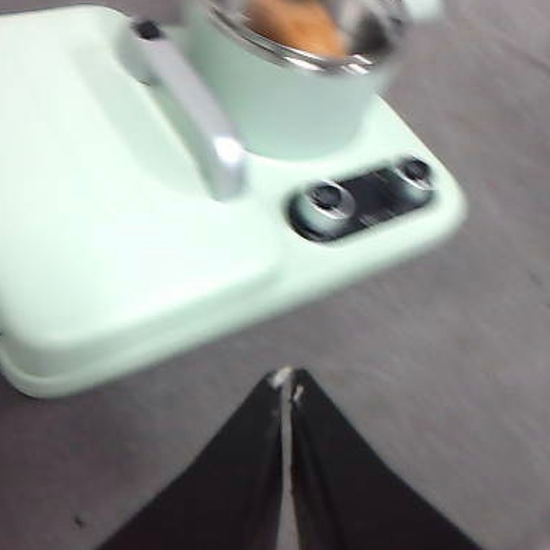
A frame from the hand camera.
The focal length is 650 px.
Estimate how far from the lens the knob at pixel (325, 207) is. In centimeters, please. Looks like 42.9 centimeters.
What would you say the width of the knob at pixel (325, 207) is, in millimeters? It's about 38 millimeters across.
